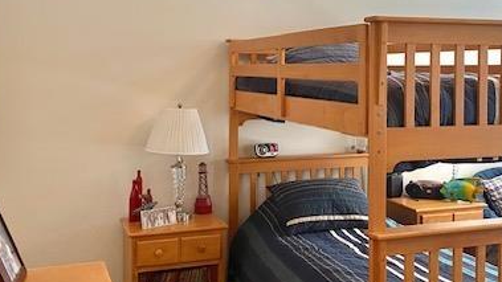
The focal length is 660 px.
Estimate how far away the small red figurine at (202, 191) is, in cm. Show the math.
Endpoints: (203, 162), (203, 215)
True size ≈ 31.6 cm
Size in pixels = 215 - 162 = 53 px
Distance from the camera = focal length × true size / size in pixels = 660 × 31.6 / 53 = 393.5 cm
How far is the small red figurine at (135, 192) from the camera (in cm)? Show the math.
Endpoints: (139, 169), (133, 222)
True size ≈ 30.1 cm
Size in pixels = √((139 - 133)² + (222 - 169)²) = 53 px
Distance from the camera = focal length × true size / size in pixels = 660 × 30.1 / 53 = 374.8 cm
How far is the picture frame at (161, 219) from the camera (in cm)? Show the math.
Endpoints: (140, 220), (176, 213)
True size ≈ 20.7 cm
Size in pixels = √((176 - 140)² + (220 - 213)²) = 37 px
Distance from the camera = focal length × true size / size in pixels = 660 × 20.7 / 37 = 369.2 cm
